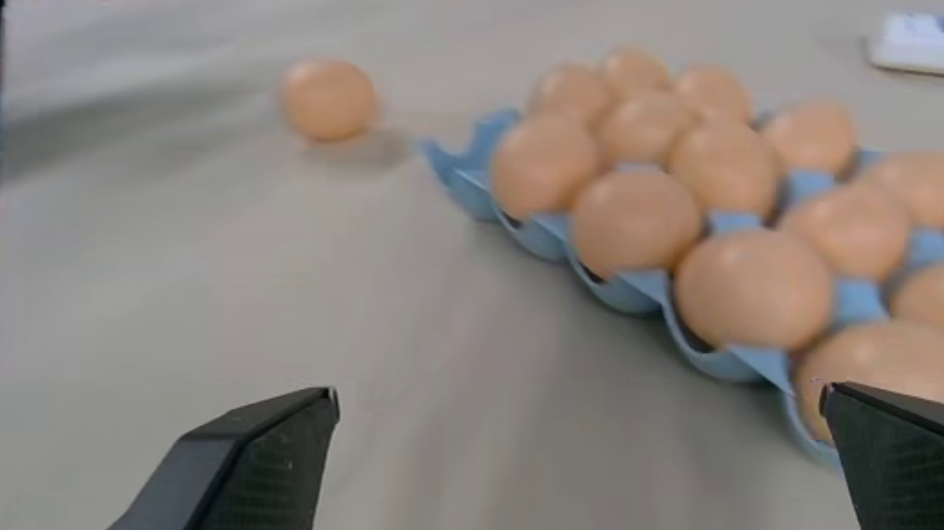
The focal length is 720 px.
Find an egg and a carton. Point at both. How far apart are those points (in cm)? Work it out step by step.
Egg: pixel (327, 98), depth ≈ 37.1 cm
Carton: pixel (464, 179), depth ≈ 32.1 cm
Gap in the image plane ≈ 9.5 cm
Depth gap = 37.1 - 32.1 = 5.0 cm
Total distance = sqrt(gap in the image plane^2 + depth gap^2) = sqrt(9.5^2 + 5.0^2) = 10.7 cm
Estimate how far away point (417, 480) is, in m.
0.218
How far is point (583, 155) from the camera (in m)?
0.285
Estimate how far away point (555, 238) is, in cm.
28.0
